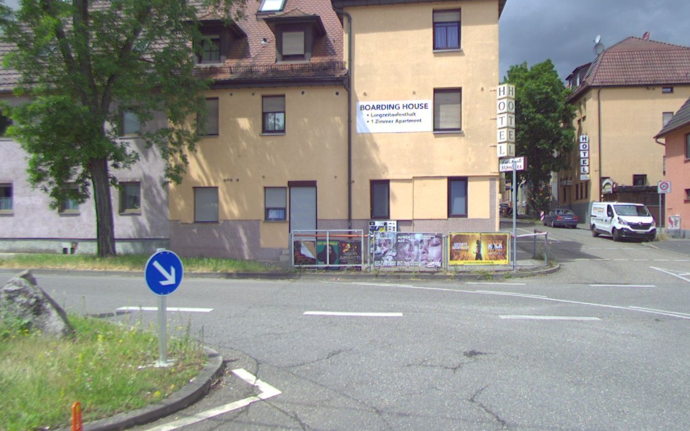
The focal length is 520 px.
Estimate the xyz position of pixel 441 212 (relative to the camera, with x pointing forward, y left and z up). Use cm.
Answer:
(1678, -317, 10)

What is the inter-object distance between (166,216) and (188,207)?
0.84 metres

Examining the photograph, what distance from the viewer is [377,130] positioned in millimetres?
17106

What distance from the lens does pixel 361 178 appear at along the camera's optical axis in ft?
56.5

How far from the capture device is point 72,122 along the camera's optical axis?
13.7 meters

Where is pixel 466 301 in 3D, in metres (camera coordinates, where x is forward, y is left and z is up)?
(9.04, -2.16, -1.46)

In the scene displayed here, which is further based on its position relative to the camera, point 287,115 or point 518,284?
point 287,115

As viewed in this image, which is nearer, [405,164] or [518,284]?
[518,284]

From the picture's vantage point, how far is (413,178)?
1696 cm

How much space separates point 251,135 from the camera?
58.4 feet

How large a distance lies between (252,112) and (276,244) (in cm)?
441

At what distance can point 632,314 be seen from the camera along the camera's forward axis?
7770 mm

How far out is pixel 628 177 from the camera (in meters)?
39.3

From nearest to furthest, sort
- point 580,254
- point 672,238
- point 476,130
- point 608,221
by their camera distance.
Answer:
point 476,130, point 580,254, point 672,238, point 608,221

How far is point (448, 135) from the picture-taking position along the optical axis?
16.7 m

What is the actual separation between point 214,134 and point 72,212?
5.90 meters

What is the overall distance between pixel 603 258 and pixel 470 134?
6.55m

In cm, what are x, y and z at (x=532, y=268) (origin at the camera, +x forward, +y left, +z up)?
(1424, -529, -142)

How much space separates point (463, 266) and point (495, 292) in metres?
3.57

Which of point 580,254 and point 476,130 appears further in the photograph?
point 580,254

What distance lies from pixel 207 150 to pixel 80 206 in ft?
16.8

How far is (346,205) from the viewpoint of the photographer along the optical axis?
17.3 metres

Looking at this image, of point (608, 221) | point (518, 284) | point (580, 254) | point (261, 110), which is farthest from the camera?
point (608, 221)
